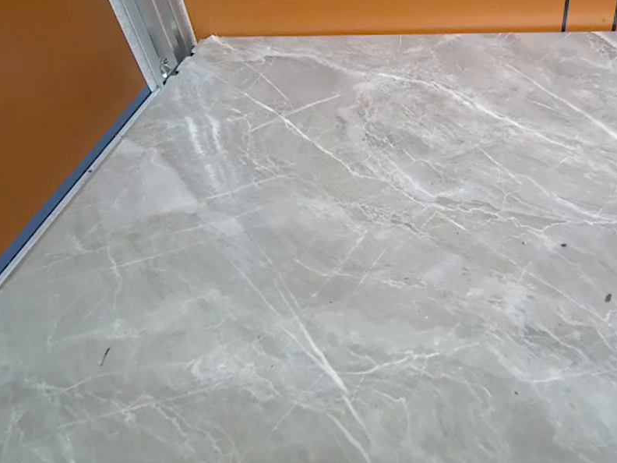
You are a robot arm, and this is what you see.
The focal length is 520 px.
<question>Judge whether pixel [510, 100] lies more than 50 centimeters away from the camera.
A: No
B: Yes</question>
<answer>A</answer>
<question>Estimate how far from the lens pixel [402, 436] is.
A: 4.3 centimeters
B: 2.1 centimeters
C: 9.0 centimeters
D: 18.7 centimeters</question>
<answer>D</answer>
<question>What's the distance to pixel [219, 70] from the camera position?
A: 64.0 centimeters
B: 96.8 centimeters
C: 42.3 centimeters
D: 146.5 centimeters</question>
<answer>C</answer>
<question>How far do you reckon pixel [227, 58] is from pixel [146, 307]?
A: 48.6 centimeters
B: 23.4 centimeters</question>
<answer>B</answer>
